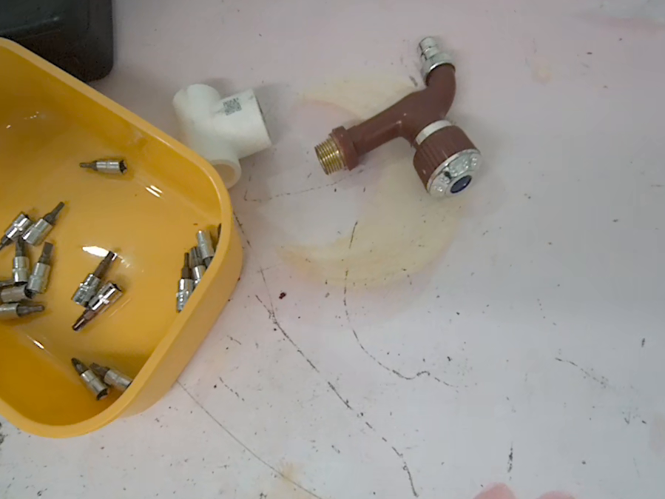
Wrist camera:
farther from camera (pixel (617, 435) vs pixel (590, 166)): pixel (590, 166)
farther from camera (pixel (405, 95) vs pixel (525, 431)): pixel (405, 95)
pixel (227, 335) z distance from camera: 323 millimetres
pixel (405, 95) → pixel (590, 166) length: 133 millimetres
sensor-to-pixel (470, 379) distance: 297 millimetres
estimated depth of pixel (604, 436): 279 millimetres
